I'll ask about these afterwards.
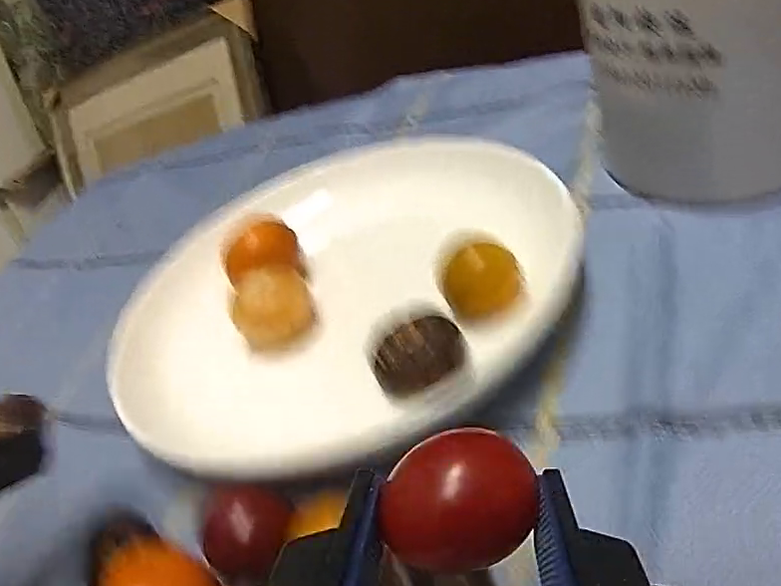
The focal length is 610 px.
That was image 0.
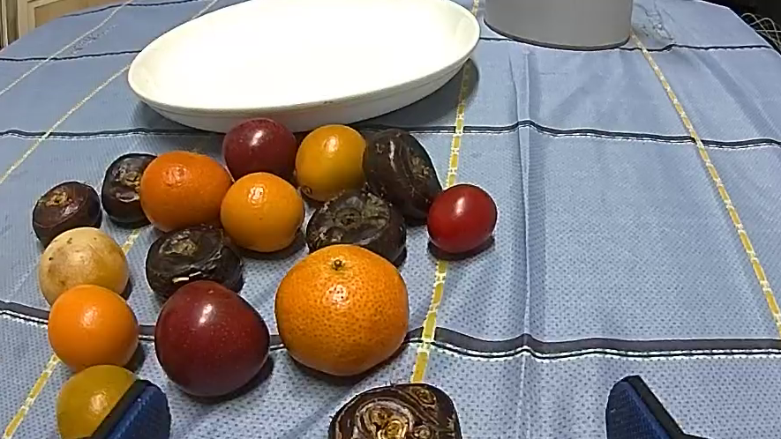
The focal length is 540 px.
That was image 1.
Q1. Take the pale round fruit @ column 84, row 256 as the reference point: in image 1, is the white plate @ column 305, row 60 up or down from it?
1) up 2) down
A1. 1) up

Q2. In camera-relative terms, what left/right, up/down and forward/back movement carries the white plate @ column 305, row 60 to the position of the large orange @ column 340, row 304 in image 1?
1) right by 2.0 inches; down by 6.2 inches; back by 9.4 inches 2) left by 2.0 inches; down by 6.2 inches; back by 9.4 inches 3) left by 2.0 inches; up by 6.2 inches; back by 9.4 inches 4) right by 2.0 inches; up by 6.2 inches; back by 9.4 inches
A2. 1) right by 2.0 inches; down by 6.2 inches; back by 9.4 inches

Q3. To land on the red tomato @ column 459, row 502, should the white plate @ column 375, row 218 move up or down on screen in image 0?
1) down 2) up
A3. 1) down

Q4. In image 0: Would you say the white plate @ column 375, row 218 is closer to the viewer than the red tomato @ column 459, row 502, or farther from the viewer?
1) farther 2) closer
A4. 1) farther

